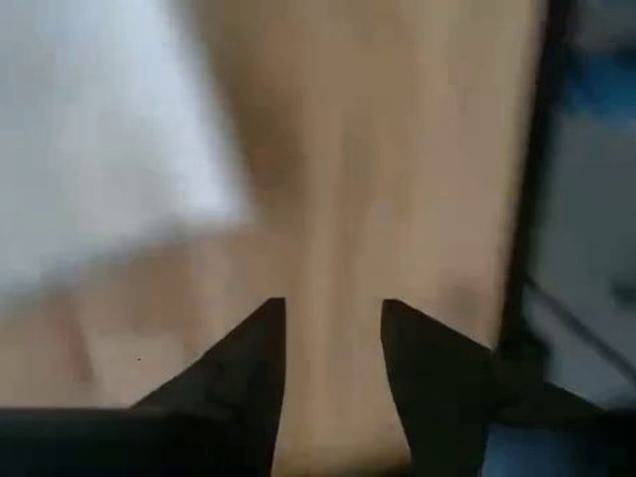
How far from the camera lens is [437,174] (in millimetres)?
194

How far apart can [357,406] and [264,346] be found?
16.5cm

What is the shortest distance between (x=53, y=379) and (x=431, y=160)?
0.182 m

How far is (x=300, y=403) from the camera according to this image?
21.1 centimetres

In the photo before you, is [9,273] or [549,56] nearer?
[9,273]

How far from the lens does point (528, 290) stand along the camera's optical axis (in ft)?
0.759

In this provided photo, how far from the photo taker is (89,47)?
5.36 inches

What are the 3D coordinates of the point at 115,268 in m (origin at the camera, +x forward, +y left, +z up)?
(0.163, 0.079, -0.012)

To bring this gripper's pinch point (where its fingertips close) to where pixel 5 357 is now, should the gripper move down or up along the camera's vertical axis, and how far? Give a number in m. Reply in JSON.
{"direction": "down", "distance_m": 0.025}

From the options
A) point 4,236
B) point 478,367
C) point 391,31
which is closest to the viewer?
point 478,367

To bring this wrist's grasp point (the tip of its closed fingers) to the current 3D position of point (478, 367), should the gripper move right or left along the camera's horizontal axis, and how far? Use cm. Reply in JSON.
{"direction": "right", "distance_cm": 2.2}

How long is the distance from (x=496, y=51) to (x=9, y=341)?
0.226 m

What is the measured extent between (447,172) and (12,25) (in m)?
0.171

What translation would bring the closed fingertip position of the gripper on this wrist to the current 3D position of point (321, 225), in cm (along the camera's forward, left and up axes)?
(7.5, 0.2, 2.5)

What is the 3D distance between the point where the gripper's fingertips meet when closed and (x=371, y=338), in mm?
104

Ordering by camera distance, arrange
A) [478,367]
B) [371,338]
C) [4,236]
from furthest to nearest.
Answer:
[371,338]
[4,236]
[478,367]

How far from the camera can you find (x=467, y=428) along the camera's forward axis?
0.064 m

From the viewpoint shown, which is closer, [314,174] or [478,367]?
[478,367]

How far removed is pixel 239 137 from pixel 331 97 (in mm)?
40

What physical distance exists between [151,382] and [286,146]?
115 millimetres

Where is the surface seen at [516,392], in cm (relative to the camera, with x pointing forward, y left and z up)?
(6.2, -2.8, -2.2)

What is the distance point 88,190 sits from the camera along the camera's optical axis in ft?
0.486

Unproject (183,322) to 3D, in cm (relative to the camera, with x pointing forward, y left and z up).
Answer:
(18.0, 5.8, -3.6)

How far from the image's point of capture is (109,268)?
162 millimetres

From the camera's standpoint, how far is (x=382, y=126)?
179mm

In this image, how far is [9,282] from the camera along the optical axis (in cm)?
14.8

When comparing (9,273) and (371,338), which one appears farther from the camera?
(371,338)
